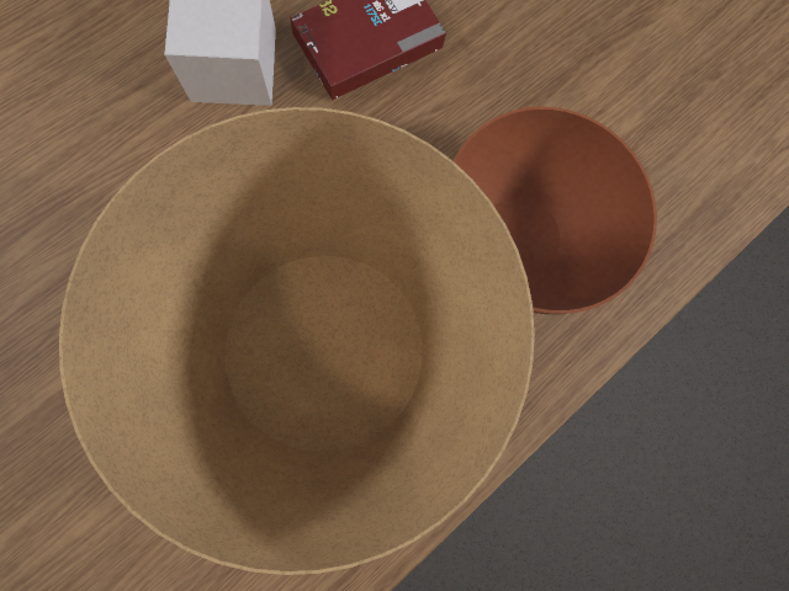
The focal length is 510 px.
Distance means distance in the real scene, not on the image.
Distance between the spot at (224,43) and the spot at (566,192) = 12 inches
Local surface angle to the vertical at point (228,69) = 0°
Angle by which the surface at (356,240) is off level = 76°
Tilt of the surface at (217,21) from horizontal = 0°
